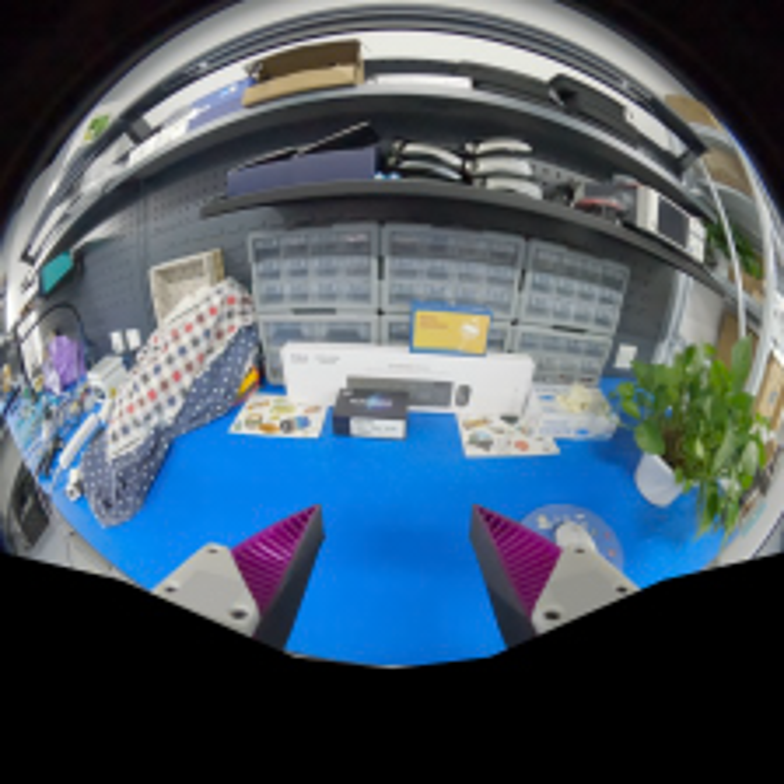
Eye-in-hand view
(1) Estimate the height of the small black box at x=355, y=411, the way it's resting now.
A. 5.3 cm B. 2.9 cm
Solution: A. 5.3 cm
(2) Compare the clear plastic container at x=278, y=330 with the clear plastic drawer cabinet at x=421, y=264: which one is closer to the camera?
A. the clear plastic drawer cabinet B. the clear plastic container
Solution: A. the clear plastic drawer cabinet
